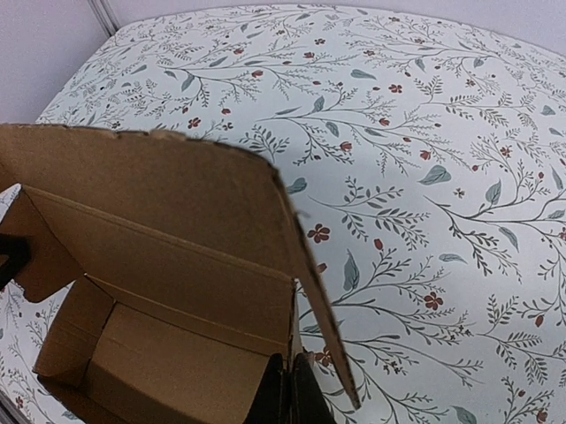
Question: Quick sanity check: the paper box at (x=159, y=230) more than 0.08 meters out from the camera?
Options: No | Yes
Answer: Yes

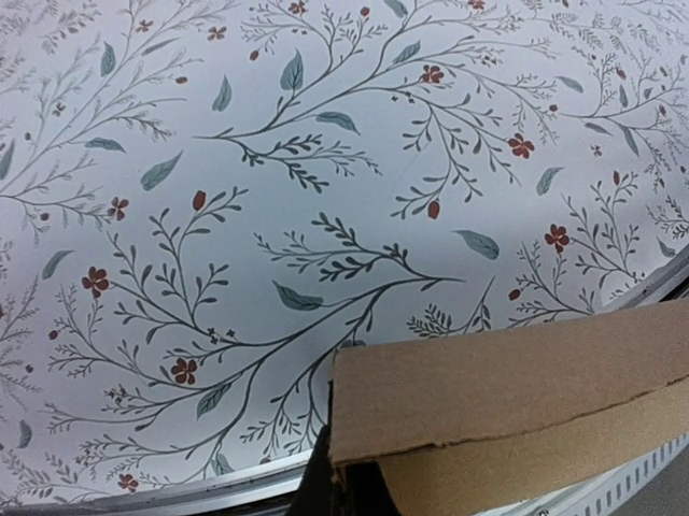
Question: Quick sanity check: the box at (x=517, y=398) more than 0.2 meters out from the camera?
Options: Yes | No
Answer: No

